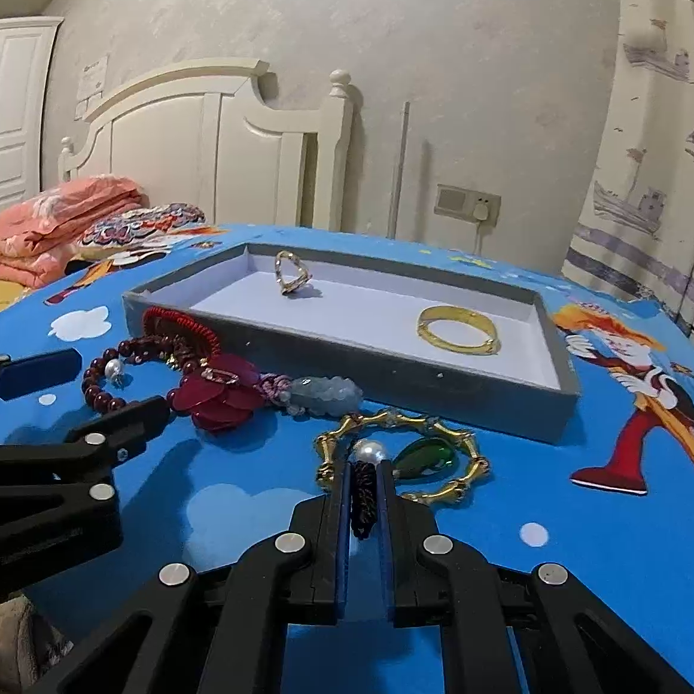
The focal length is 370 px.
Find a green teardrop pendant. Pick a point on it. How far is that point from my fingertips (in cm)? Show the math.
Where the fingertips would meet: pixel (363, 484), depth ≈ 12.9 cm
Green teardrop pendant: pixel (422, 457), depth ≈ 15.6 cm
Forward = object depth - fingertip depth = 15.6 - 12.9 = 2.7 cm
Right of the fingertips ≈ 2.6 cm
Down from the fingertips ≈ -0.4 cm
Total distance = √(forward² + right² + down²) = √(2.7² + 2.6² + (-0.4)²) = 3.8 cm
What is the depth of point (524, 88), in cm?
66.8
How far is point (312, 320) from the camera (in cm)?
27.1
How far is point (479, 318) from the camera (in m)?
0.279
